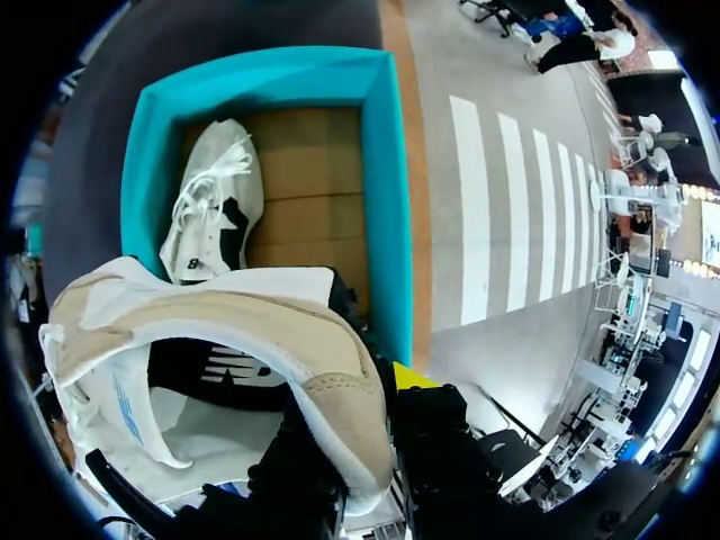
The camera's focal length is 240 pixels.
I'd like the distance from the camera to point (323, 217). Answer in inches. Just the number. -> 12.6
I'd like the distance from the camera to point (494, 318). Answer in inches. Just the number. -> 59.2
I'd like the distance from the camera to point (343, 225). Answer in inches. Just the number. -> 12.9
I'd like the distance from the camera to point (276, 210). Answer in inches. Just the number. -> 11.8
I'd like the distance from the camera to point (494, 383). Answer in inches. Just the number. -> 65.3
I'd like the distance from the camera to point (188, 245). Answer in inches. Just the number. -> 7.3
